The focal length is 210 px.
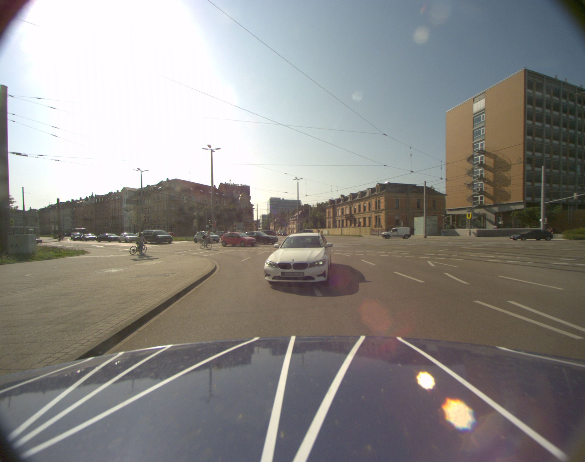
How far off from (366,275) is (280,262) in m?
3.52

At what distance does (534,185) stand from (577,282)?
6659cm

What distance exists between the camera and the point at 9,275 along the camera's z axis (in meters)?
8.28

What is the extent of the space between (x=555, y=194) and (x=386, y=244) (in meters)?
65.1

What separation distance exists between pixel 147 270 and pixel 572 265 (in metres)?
18.9

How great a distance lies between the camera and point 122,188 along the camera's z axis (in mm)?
78208

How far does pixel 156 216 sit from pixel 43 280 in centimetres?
7314

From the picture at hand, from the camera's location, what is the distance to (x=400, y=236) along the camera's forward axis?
33226 millimetres

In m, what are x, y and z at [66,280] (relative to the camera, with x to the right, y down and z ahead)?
(-8.34, 1.71, 7.53)

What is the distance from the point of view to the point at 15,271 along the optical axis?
9124 mm

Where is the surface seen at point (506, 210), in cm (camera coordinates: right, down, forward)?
(5810, -619, 5617)

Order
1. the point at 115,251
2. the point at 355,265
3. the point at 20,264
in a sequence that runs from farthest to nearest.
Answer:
1. the point at 115,251
2. the point at 20,264
3. the point at 355,265

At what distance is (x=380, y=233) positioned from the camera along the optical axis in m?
51.4

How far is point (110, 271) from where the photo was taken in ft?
30.5

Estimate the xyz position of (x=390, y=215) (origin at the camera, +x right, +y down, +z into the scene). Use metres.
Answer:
(24.73, -4.43, 52.43)

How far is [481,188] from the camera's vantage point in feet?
180

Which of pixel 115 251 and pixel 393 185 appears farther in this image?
pixel 393 185

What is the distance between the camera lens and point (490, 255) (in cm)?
1230

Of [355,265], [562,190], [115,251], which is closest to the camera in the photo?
[355,265]

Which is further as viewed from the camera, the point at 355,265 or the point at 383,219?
the point at 383,219

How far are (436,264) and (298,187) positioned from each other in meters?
42.9

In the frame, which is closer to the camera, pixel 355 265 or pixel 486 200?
pixel 355 265

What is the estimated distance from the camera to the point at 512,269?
8.26 metres
